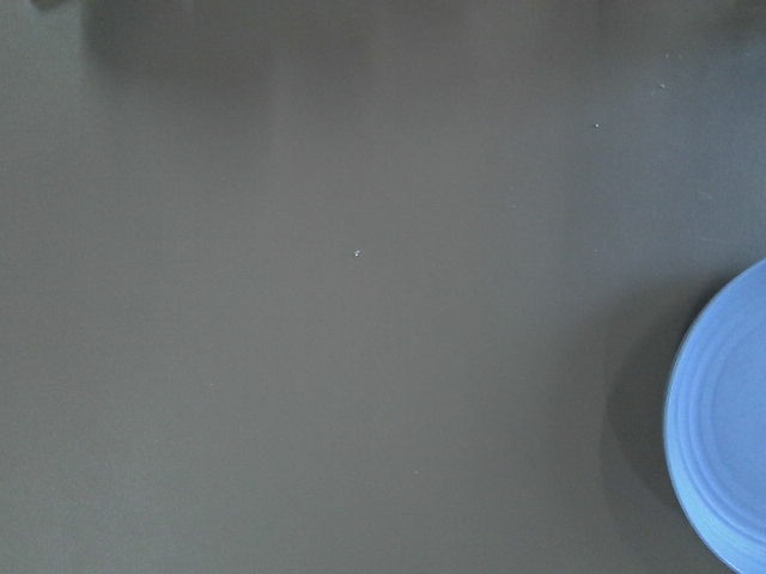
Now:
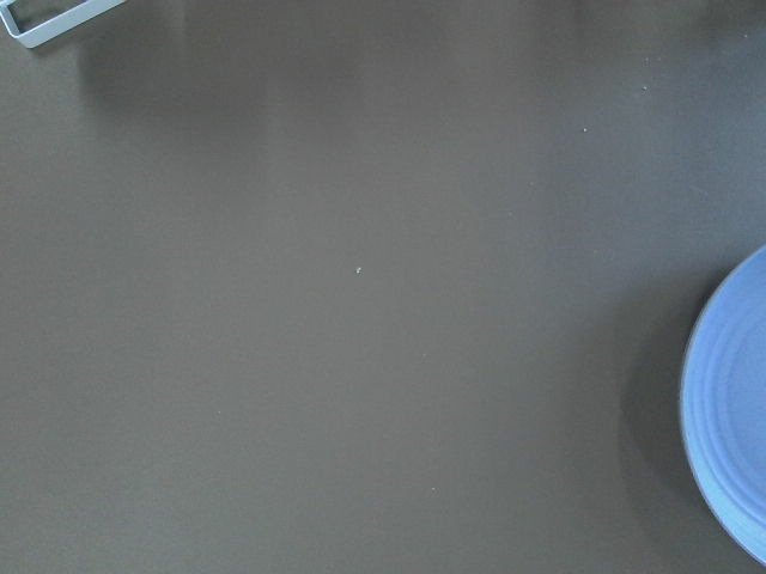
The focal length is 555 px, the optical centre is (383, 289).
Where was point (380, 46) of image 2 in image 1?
[394, 22]
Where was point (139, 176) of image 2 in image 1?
[140, 142]
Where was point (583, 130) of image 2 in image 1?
[595, 126]
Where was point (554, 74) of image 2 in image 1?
[571, 65]
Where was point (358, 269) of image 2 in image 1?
[357, 252]
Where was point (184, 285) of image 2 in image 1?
[181, 256]
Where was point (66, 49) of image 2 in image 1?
[70, 4]
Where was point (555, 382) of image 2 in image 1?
[545, 377]
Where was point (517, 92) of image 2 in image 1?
[531, 81]
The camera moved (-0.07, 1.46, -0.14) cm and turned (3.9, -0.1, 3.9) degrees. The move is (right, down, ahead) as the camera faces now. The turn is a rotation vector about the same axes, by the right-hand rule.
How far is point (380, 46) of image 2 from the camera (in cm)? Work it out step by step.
Match in image 1: (394, 22)
Lens distortion: small
Without the rotation = (394, 22) rotated by (-3.9, 0.1, -3.9) degrees = (378, 67)
Shift in y = 67 - 46 = 21 px
Pixels from centre = 67 - 289 = -222 px
Depth = (focal length * move down - pixels from centre * move ahead) / shift = (555 * 1.46 - (-222) * (-0.14)) / 21 = (810.3 - 31.08) / 21 = 779.22 / 21 = 37.1 cm
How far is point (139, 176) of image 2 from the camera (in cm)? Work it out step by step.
Match in image 1: (140, 142)
Lens distortion: small
Without the rotation = (140, 142) rotated by (-3.9, 0.1, -3.9) degrees = (137, 198)
Shift in y = 198 - 176 = 22 px
Pixels from centre = 198 - 289 = -91 px
Depth = (focal length * move down - pixels from centre * move ahead) / shift = (555 * 1.46 - (-91) * (-0.14)) / 22 = (810.3 - 12.74) / 22 = 797.56 / 22 = 36.3 cm
